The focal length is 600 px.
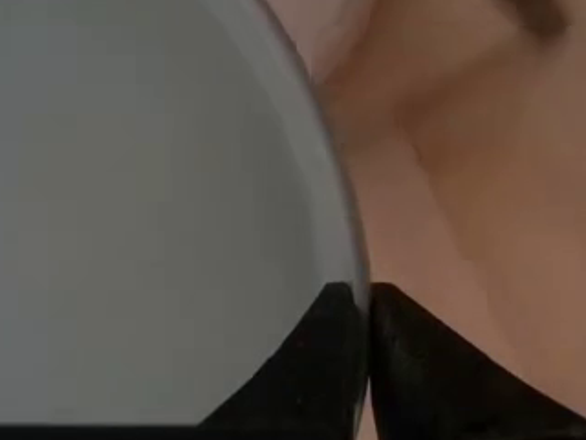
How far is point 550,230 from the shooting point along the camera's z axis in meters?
0.239

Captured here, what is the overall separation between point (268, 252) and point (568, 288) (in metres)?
0.169

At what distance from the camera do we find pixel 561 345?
0.244 meters

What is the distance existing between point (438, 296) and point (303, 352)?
0.202 metres

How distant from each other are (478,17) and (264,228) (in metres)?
0.167

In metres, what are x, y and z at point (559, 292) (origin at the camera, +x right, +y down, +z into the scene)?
(0.111, 0.030, 0.242)

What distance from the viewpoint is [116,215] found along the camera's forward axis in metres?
0.128

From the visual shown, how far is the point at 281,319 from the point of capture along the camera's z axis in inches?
4.87

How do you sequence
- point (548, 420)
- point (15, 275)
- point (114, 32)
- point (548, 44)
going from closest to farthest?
point (548, 420) < point (114, 32) < point (15, 275) < point (548, 44)

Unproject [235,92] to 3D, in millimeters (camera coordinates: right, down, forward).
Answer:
(-11, -24, 113)

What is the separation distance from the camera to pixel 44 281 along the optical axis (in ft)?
0.450

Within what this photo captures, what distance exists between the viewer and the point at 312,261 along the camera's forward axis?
118 millimetres

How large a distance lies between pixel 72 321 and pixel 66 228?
0.022 m

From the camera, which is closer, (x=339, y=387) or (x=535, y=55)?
(x=339, y=387)

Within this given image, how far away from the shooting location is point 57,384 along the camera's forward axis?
144 mm

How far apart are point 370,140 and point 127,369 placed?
0.168 m

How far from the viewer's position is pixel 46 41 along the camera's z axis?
12.1 cm

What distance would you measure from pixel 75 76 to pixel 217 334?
6.1 centimetres

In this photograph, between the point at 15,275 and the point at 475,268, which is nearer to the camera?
the point at 15,275

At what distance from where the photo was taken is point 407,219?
26.8 centimetres

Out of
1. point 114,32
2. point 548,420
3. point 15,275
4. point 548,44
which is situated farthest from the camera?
point 548,44

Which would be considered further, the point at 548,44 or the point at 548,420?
the point at 548,44

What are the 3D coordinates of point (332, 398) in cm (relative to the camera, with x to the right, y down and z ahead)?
(0.4, 1.9, 6.5)
